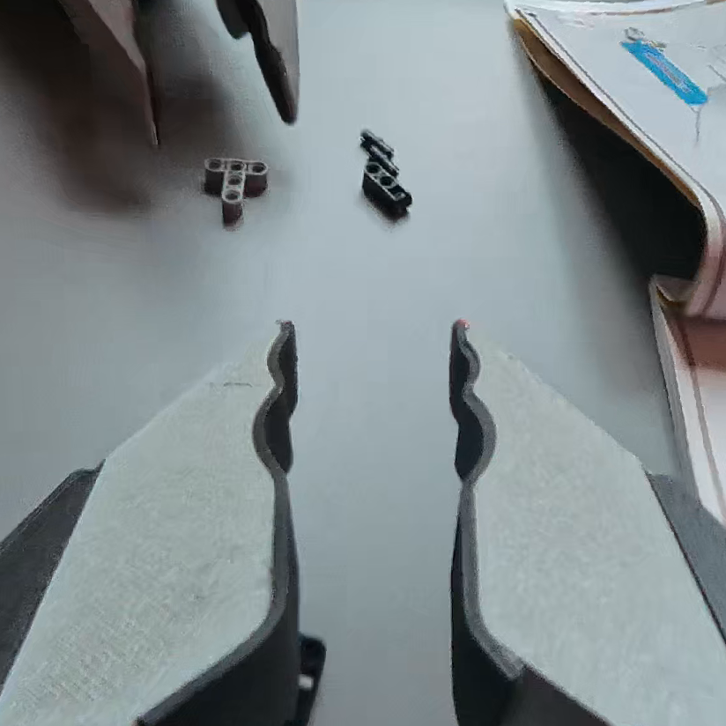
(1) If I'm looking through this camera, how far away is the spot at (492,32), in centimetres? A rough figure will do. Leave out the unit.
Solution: 36
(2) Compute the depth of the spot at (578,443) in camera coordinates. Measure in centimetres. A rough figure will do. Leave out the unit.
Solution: 10
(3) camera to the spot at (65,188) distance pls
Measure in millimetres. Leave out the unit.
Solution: 265
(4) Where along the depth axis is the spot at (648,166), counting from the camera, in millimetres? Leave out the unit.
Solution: 305
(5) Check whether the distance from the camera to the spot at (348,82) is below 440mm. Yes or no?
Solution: Yes.
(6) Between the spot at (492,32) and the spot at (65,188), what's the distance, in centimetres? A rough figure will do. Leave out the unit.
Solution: 22
